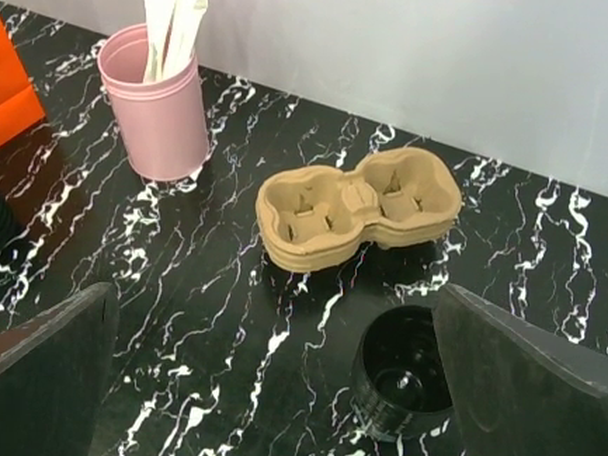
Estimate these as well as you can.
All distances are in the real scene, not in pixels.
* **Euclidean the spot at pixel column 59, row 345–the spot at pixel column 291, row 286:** 506 mm
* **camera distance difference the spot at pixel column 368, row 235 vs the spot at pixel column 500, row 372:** 476 mm
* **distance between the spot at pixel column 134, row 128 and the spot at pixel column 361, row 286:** 312 mm
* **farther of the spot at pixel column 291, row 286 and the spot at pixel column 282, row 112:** The spot at pixel column 282, row 112
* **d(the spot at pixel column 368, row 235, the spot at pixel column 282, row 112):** 262 mm
